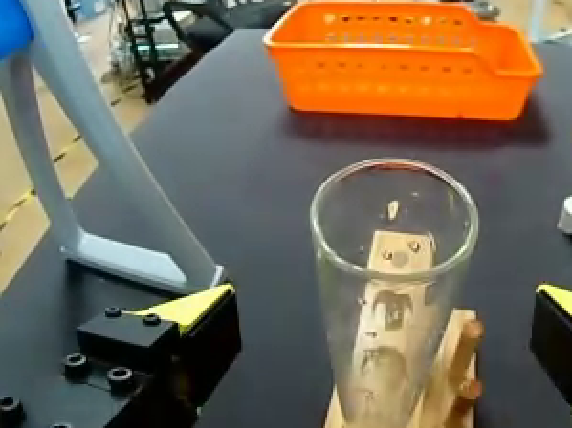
The spot at pixel (132, 140) lies at roughly 18.7 in from the camera.
The range from the camera to the spot at pixel (261, 404) is 9.5 in.
In the real scene, the spot at pixel (106, 73) and the spot at pixel (132, 140) are separated by 102.9 in, point to point.
Comparing the spot at pixel (106, 73) and the spot at pixel (88, 278), the more distant object is the spot at pixel (106, 73).
The camera sees the spot at pixel (561, 201) at a depth of 11.8 in.
The spot at pixel (456, 155) appears at a camera distance of 14.3 in.
The range from the camera to the spot at pixel (92, 274) is 13.1 in.
